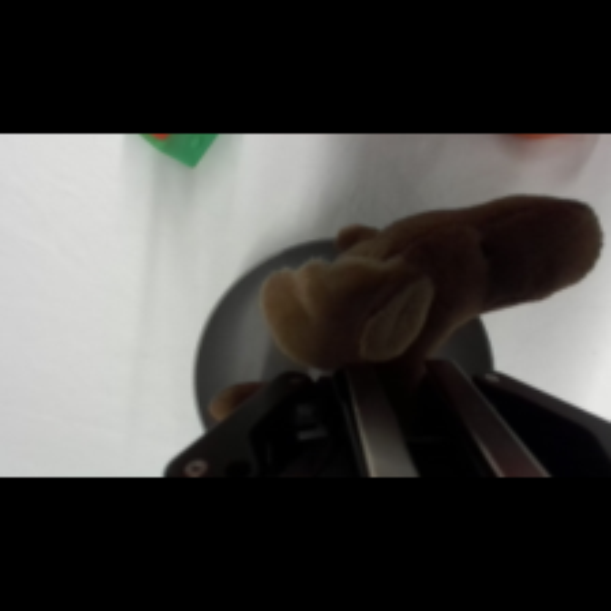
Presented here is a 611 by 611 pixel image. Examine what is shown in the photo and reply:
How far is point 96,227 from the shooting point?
244 mm

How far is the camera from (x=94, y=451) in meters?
0.285

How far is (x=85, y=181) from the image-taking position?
0.779ft

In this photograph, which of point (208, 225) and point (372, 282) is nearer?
point (372, 282)

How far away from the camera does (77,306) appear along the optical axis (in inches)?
10.14

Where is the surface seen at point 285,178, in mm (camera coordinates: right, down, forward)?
(-15, -92, 230)

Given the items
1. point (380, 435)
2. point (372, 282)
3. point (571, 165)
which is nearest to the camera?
point (380, 435)

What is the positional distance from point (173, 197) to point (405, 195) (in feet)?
0.538

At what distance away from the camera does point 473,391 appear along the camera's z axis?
97mm

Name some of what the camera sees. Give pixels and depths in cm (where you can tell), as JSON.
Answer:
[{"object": "deer", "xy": [437, 279], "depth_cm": 11.6}, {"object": "grey bowl", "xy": [238, 334]}]

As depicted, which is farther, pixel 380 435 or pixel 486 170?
pixel 486 170

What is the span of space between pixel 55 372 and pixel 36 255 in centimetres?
9.5

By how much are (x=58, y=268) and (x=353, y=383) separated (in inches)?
10.14

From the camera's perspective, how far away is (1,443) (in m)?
0.288

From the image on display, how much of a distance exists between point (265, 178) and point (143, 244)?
10.3 cm

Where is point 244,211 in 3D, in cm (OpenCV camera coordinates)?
(-4.5, -7.0, 23.6)

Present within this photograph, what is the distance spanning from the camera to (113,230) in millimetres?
244

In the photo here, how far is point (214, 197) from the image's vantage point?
0.235 meters
